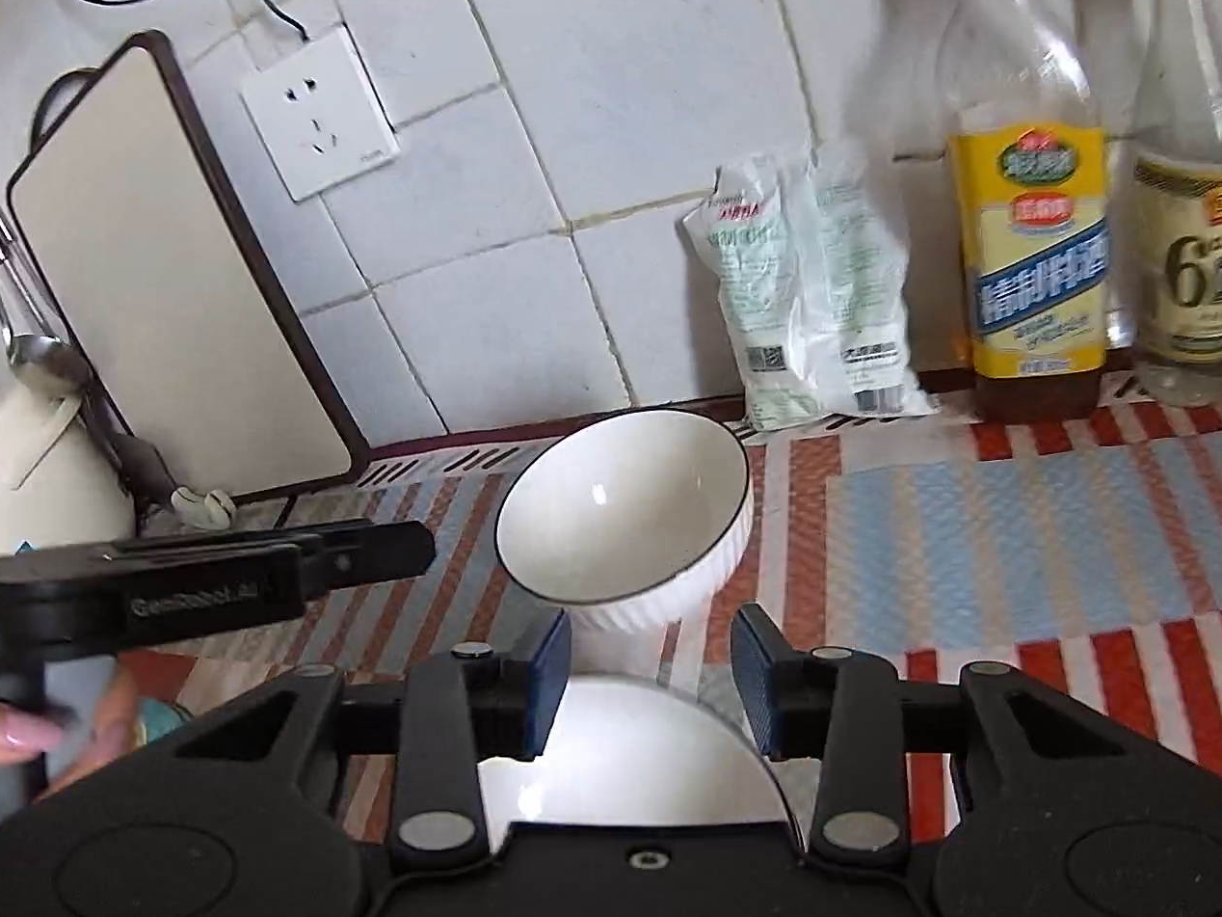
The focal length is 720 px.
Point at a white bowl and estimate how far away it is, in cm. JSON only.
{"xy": [627, 525], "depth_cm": 36.5}
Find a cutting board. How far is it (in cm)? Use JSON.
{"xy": [129, 215], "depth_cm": 40.3}
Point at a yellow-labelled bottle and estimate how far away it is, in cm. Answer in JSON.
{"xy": [1023, 128], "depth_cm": 25.3}
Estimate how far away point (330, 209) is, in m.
0.417
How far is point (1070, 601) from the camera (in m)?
0.267
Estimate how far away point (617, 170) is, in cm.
37.6
